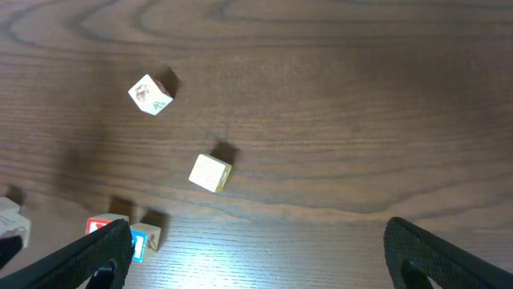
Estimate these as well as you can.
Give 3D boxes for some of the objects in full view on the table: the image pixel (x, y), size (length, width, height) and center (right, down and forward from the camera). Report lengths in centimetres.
- white cube: [208, 172]; [3.4, 3.2, 3.0]; [-4.6, 3.0, 27.7] cm
- white cube: [148, 93]; [3.3, 3.2, 3.0]; [-11.8, -5.6, 29.7] cm

